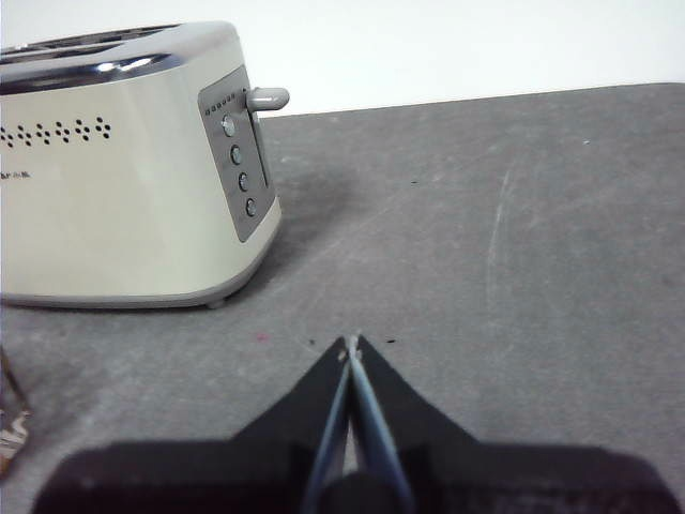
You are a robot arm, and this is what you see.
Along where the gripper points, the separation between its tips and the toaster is 20cm.
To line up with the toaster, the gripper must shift left.
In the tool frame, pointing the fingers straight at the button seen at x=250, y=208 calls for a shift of 8cm left and 3cm down.
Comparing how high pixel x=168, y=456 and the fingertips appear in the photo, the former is lower.
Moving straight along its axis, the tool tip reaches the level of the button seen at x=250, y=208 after 25cm.
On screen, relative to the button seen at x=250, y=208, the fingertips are lower.
